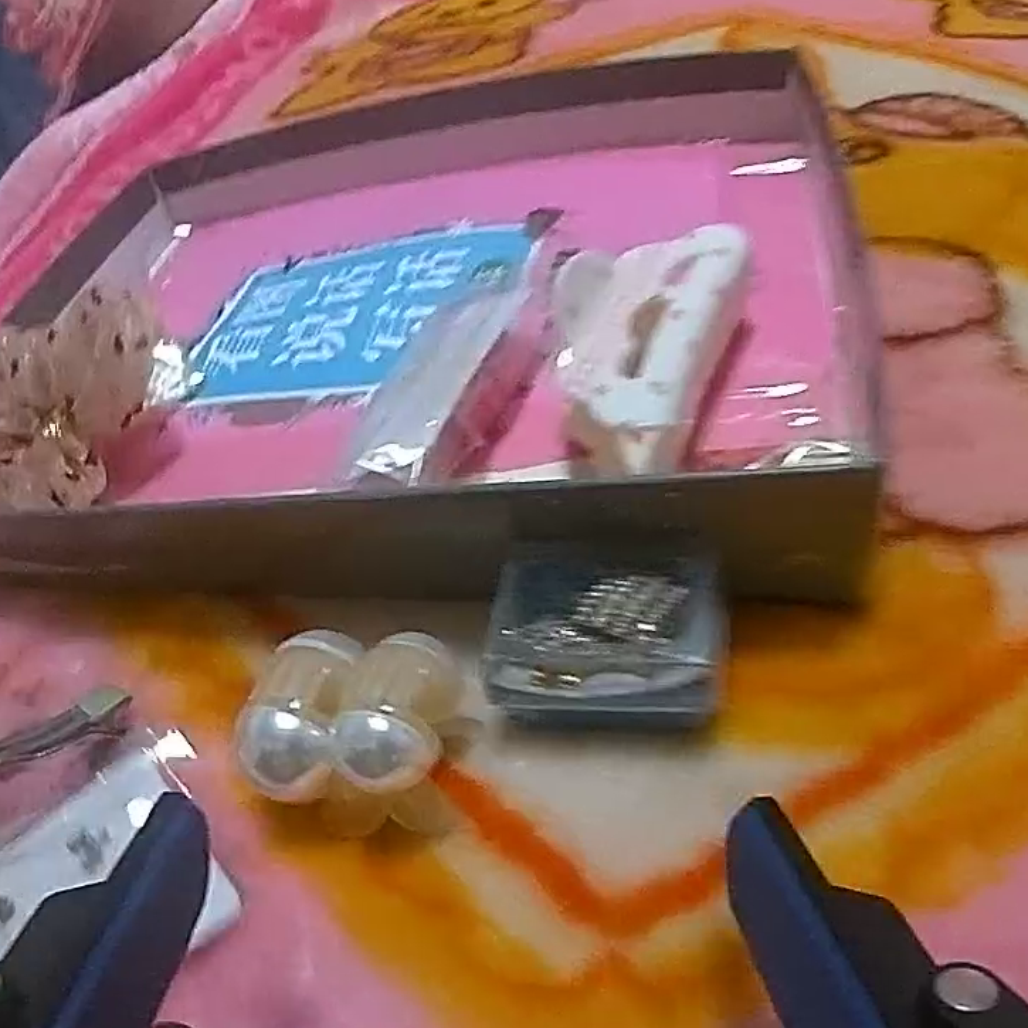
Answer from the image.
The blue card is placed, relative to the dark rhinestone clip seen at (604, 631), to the left in this shot.
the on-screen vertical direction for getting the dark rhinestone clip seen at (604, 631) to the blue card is up
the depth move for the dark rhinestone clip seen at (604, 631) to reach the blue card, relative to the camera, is farther
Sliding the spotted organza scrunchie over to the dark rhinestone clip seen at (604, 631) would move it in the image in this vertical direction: down.
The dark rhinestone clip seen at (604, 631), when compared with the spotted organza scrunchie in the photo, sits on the right.
